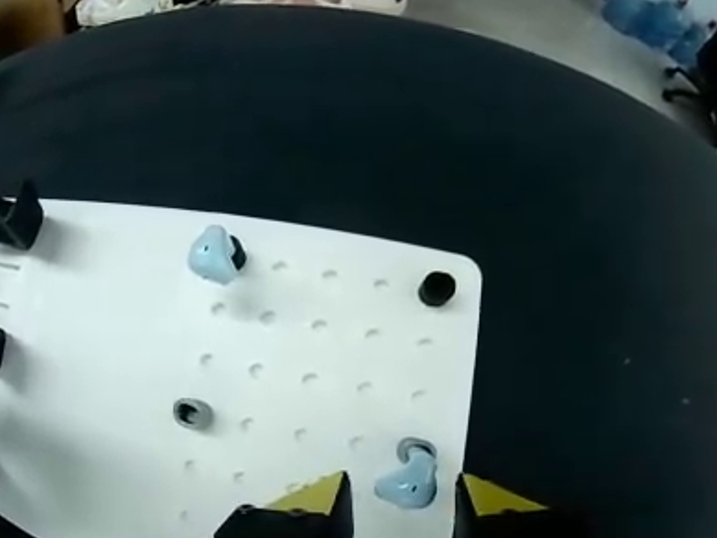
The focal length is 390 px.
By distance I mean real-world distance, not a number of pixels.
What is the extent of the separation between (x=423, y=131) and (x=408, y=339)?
0.110m

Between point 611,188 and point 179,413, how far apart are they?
24.3 centimetres

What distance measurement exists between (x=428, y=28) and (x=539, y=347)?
21.9 cm

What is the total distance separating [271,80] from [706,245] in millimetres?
297

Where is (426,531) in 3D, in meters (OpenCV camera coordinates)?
(0.023, 0.094, 0.116)

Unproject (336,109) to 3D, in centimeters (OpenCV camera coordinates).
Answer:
(-1.3, -8.4, 19.2)

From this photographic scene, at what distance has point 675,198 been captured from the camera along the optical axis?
0.655 feet

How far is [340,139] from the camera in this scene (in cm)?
18.4

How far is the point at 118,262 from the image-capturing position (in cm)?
14.6

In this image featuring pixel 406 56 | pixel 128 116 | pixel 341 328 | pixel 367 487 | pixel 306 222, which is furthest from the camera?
pixel 406 56

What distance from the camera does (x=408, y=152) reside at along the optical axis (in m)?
0.185

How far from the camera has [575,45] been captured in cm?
156.3

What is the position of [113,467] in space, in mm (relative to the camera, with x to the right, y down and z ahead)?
(-99, 71, 116)

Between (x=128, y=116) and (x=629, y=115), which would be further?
(x=629, y=115)

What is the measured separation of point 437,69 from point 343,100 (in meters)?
0.065

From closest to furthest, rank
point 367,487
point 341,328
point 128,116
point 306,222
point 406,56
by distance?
point 367,487 → point 341,328 → point 306,222 → point 128,116 → point 406,56

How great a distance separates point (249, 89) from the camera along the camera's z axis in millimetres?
195

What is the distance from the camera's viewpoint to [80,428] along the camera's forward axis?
0.120 meters

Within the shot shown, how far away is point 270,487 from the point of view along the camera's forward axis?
4.68 inches

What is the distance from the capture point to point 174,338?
0.136 m

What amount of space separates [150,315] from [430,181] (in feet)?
0.446

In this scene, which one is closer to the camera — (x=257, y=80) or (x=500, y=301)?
(x=500, y=301)

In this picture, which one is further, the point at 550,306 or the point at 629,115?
the point at 629,115
